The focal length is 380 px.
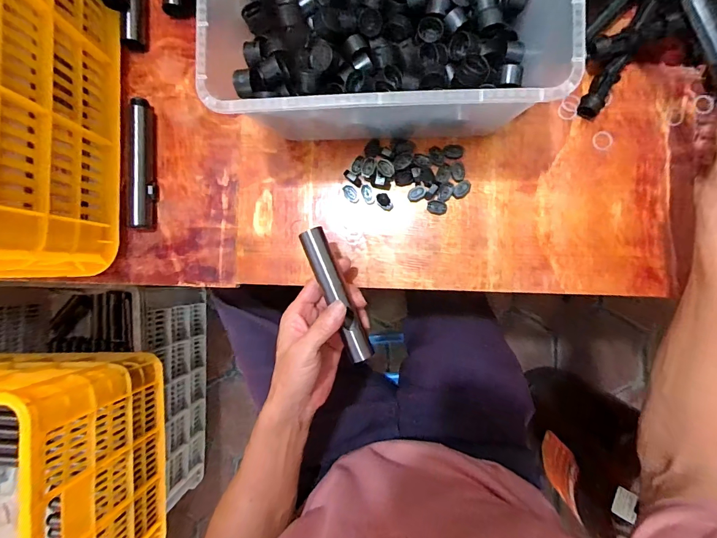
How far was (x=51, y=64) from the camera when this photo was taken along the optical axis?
37.1 centimetres

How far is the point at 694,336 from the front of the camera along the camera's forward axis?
349 mm

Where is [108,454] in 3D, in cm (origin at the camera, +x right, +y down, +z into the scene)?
(-43.2, 32.0, 66.0)

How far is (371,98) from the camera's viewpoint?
29.7 centimetres

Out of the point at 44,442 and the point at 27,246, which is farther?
the point at 44,442

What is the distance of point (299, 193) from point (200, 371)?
0.842 meters

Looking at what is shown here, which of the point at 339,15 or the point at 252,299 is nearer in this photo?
the point at 339,15

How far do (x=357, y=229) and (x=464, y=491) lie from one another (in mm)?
312

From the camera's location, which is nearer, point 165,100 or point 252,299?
point 165,100

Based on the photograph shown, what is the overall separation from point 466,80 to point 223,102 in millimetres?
221

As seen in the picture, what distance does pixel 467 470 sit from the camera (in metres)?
0.453

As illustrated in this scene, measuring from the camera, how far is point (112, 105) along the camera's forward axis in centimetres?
46.7

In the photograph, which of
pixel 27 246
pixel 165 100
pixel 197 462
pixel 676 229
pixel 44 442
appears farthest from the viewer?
pixel 197 462

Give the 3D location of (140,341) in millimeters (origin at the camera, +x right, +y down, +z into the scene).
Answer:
(-474, 158, 832)

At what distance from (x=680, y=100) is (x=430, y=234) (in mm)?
300

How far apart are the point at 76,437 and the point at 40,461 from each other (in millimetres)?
58

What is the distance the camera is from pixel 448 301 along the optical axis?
0.640m

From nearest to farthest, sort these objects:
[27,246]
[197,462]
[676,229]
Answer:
[27,246] → [676,229] → [197,462]

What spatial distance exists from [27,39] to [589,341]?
1.184 meters

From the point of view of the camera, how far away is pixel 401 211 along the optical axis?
0.436m

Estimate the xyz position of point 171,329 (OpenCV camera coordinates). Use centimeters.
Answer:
(-46.7, 15.1, 95.4)

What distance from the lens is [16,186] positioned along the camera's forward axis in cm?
34.3

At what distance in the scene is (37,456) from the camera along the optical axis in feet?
1.745
